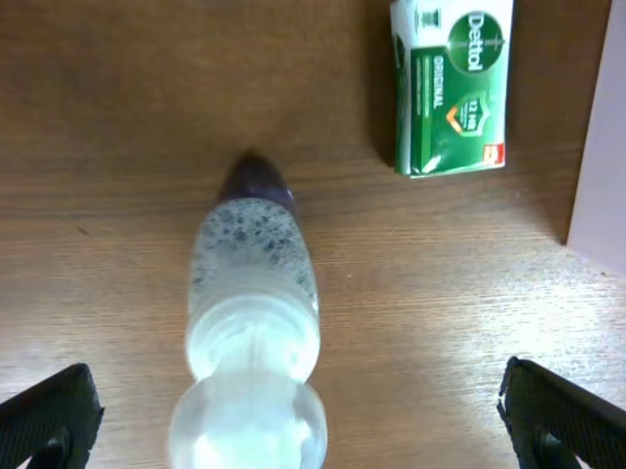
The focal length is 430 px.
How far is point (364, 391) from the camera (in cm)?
28.8
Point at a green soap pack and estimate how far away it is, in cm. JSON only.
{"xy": [450, 31], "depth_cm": 19.8}
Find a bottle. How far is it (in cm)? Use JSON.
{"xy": [249, 422], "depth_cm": 8.9}
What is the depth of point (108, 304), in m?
0.25
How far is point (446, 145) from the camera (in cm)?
21.5
